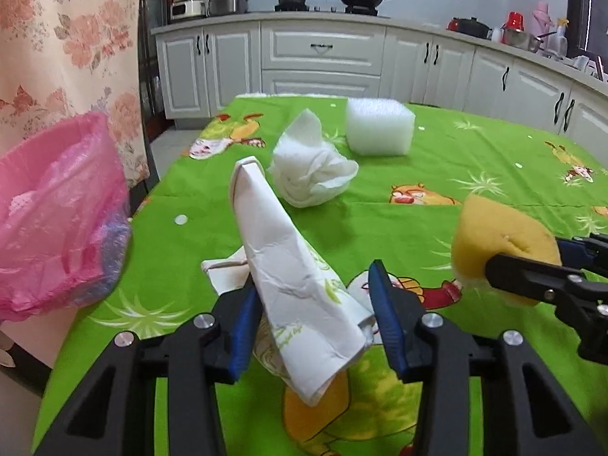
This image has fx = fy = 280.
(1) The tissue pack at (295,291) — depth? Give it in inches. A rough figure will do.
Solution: Close to 4 in.
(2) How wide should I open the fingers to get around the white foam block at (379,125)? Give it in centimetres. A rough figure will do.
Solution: The white foam block at (379,125): about 8 cm.
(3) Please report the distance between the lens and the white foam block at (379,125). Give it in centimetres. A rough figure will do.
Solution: It's roughly 29 cm from the lens.
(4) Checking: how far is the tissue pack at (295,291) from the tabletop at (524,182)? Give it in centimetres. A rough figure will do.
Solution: I'd say 33 cm.
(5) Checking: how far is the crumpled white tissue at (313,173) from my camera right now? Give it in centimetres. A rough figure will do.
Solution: The crumpled white tissue at (313,173) sits about 20 cm away.
